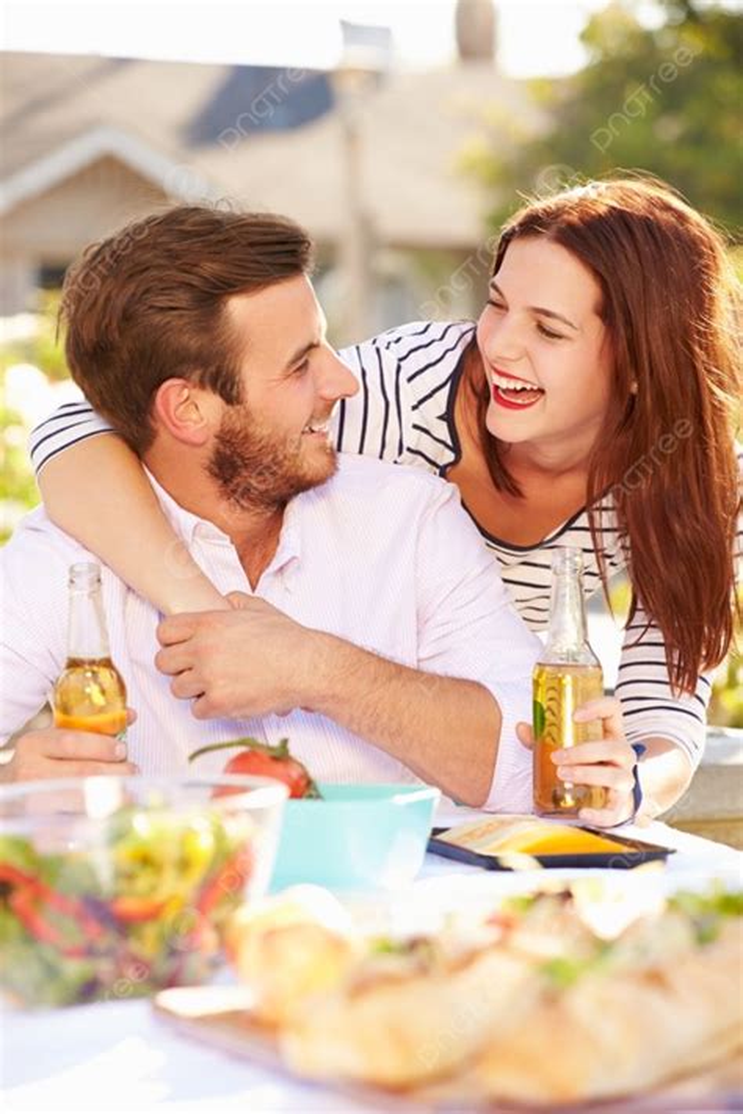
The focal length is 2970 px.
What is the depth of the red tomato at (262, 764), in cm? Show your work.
Edges: (191, 753), (318, 797)
True span ~ 10.2 cm
Span in the image = sqrt((318 - 191)**2 + (797 - 753)**2) = 134 px
Depth = focal length * true span / span in the image = 2970 * 10.2 / 134 = 226.1 cm
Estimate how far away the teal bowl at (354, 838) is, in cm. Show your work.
Edges: (278, 837), (428, 839)
True span ~ 11.2 cm
Span in the image = sqrt((428 - 278)**2 + (839 - 837)**2) = 150 px
Depth = focal length * true span / span in the image = 2970 * 11.2 / 150 = 221.8 cm
